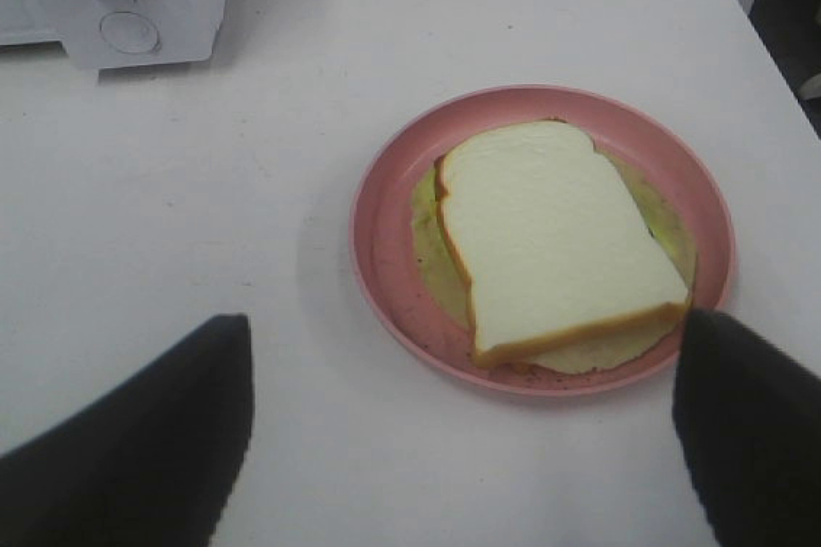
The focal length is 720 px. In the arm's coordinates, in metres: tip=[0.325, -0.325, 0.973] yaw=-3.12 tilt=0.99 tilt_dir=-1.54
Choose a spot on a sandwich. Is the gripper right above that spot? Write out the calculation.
Sandwich: at (559, 237)
Where the gripper would land: below the image
Gap right in the image ≈ 0.052 m
Gap up in the image ≈ 0.146 m
Image right, in the arm's axes = (cos(yaw), sin(yaw)) = (cos(-3.12), sin(-3.12)) = (-1.000, -0.022)
Image up, in the arm's axes = (-sin(yaw), cos(yaw)) = (0.022, -1.000)
Move = gap right × image right + gap up × image up = 0.052 × (-1.000, -0.022) + 0.146 × (0.022, -1.000) = (-0.049, -0.147) m
Target = tip + move = (0.325, -0.325) + (-0.049, -0.147) = (0.276, -0.472) m
Length of the move = √((-0.049)² + (-0.147)²) = 0.155 m
Lined up (within 0.02 m)? 0.155 ≥ 0.02, so no
